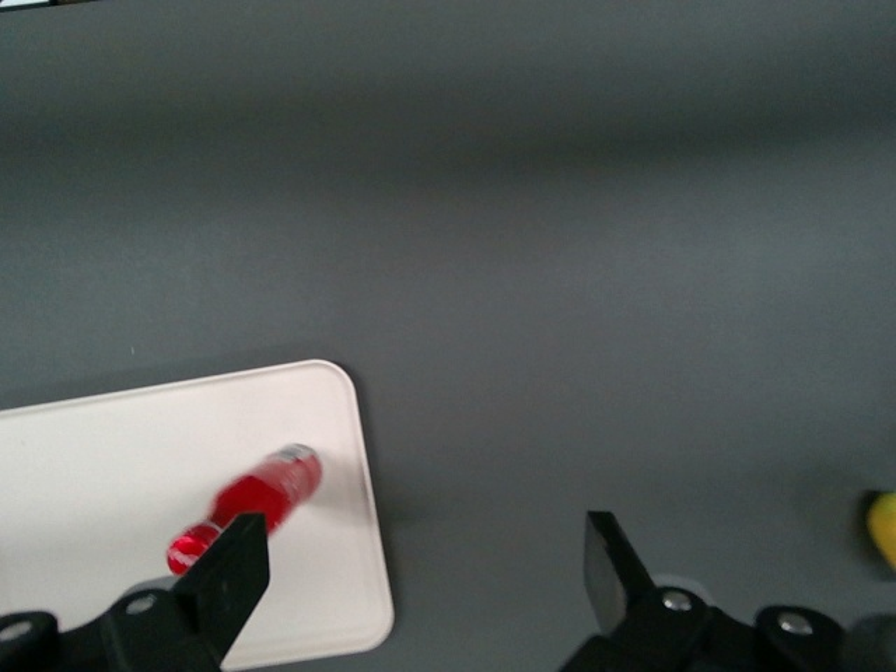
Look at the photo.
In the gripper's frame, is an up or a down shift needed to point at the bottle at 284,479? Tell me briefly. Move down.
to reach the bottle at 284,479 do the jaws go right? No
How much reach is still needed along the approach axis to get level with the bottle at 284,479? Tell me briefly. I'd say 244 millimetres.
